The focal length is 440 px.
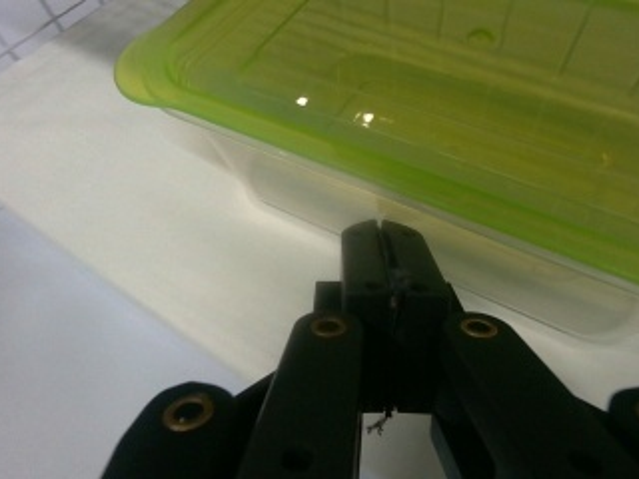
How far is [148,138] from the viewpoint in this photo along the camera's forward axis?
0.166 meters

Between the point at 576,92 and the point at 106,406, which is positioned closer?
the point at 106,406

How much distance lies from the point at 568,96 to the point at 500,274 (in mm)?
103

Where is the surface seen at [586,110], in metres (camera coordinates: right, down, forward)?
(0.096, -0.046, 0.152)

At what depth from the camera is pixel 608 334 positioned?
0.356ft

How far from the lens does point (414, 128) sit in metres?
0.156

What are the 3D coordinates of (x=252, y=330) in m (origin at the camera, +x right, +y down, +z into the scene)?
(-0.018, 0.025, 0.121)

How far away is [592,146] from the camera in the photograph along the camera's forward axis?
0.144m

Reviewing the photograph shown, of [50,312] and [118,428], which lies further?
[50,312]

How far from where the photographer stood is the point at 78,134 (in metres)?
0.171

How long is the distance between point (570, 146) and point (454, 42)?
65 millimetres

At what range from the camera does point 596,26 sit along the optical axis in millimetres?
147

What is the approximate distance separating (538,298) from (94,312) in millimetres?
133

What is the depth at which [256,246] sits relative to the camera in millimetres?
135

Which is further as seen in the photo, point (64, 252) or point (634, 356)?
point (64, 252)

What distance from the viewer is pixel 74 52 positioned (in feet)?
0.661

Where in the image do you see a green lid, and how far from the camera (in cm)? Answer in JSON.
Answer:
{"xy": [492, 120], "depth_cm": 15.4}

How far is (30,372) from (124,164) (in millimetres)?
75
